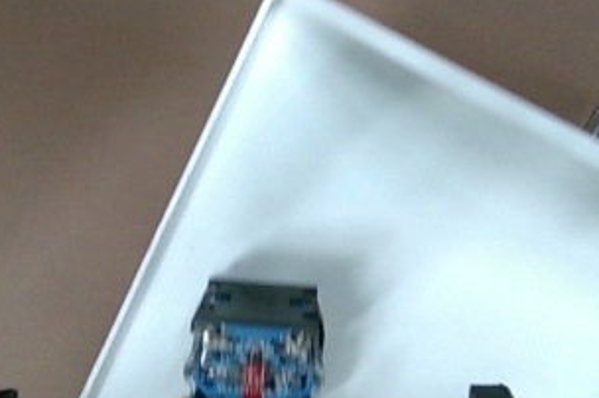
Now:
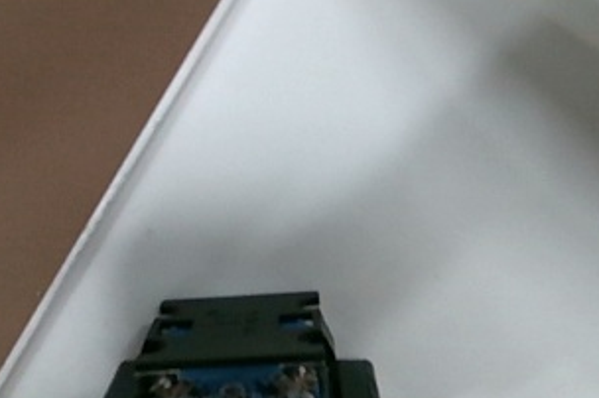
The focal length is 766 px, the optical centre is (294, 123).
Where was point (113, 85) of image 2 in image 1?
[159, 128]
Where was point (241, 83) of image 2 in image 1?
[242, 144]
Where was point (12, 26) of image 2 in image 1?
[76, 90]
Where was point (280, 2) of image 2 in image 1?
[262, 89]
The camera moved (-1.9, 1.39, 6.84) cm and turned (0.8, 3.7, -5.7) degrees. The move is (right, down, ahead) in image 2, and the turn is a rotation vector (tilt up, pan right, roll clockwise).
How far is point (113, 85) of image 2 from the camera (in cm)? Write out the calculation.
Match in image 1: (159, 128)
Lens distortion: small
Corrected for the turn = (159, 128) rotated by (-0.8, -3.7, 5.7) degrees = (107, 123)
Shift in y = 123 - 85 = 38 px
Pixels from centre = 123 - 123 = 0 px
Depth = (focal length × move down - pixels from centre × move ahead) / shift = (766 × 1.39 - 0 × 6.84) / 38 = (1064.74 - 0) / 38 = 1064.74 / 38 = 28.0 cm
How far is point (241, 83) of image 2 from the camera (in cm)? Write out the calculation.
Match in image 1: (242, 144)
Lens distortion: small
Corrected for the turn = (242, 144) rotated by (-0.8, -3.7, 5.7) degrees = (190, 147)
Shift in y = 147 - 83 = 64 px
Pixels from centre = 147 - 123 = 24 px
Depth = (focal length × move down - pixels from centre × move ahead) / shift = (766 × 1.39 - 24 × 6.84) / 64 = (1064.74 - 164.16) / 64 = 900.58 / 64 = 14.1 cm
